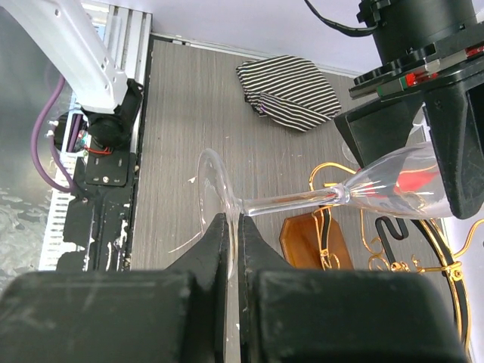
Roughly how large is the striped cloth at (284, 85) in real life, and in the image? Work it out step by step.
Actual size: about 19.4 cm
Endpoints: (272, 58), (306, 131)
Size in pixels = sqrt((306 - 272)^2 + (131 - 58)^2) = 81 px
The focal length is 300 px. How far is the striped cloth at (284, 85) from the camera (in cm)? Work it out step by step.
Depth = focal length * actual size / size in pixels = 300 * 19.4 / 81 = 71.9 cm
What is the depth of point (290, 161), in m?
0.651
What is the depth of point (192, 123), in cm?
61.6
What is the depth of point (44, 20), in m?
0.286
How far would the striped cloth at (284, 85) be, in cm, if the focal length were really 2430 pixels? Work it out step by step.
Depth = focal length * actual size / size in pixels = 2430 * 19.4 / 81 = 582.0 cm
